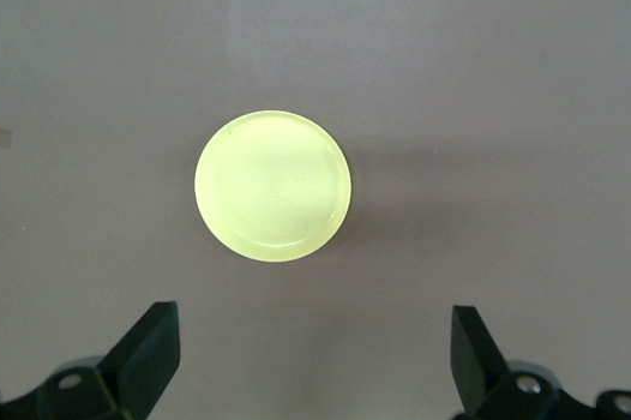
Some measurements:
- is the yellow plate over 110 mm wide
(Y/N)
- Y
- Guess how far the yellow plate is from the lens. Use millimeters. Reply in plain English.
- Somewhere near 570 mm.
